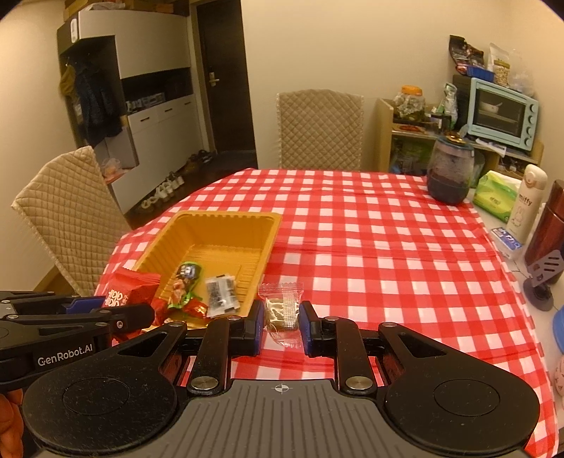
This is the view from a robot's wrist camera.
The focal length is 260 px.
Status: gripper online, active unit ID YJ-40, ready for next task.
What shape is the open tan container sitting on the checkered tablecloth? Rectangular
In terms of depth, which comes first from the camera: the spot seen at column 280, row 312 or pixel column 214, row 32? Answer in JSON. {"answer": "spot seen at column 280, row 312"}
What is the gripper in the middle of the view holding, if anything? It appears to be holding a small clear plastic packet.
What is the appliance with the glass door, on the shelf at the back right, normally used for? Heating or cooking food
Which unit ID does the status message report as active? YJ-40
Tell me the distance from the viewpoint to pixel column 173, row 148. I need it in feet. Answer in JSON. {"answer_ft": 9}
